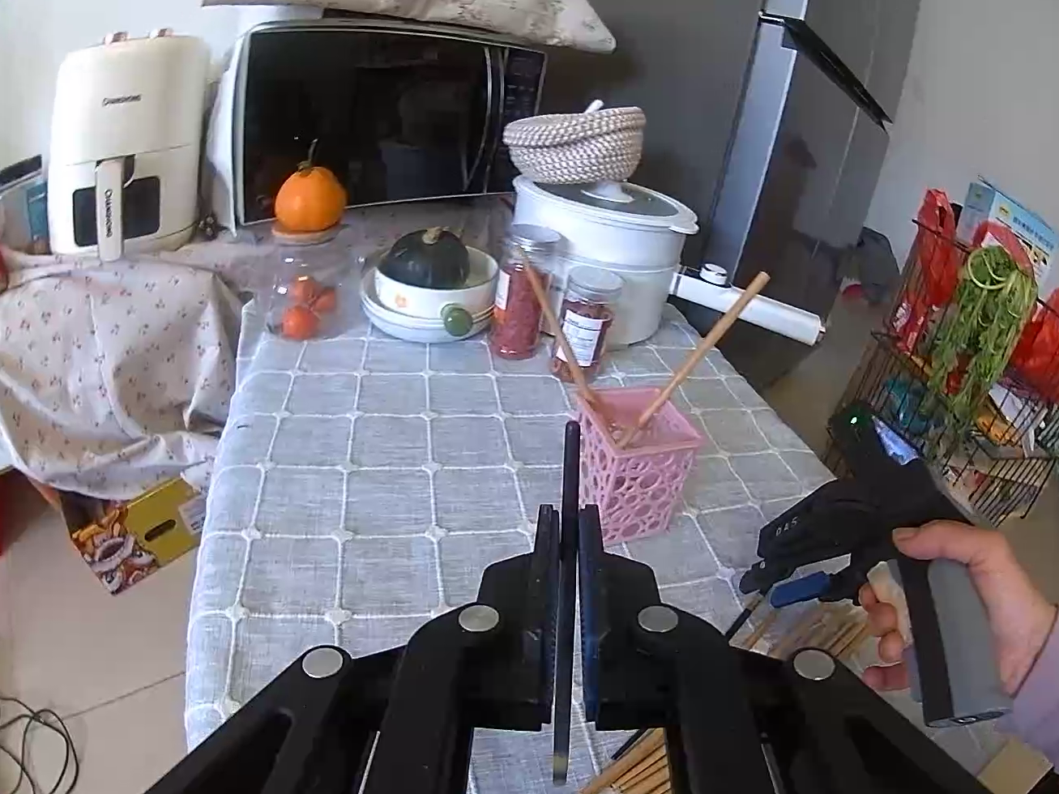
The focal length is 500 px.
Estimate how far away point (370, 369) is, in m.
0.506
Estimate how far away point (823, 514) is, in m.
0.245
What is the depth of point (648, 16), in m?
0.677
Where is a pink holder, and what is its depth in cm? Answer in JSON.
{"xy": [637, 484], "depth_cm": 34.7}
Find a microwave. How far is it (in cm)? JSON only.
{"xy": [403, 108], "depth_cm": 55.4}
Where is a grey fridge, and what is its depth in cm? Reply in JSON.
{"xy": [763, 27], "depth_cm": 55.7}
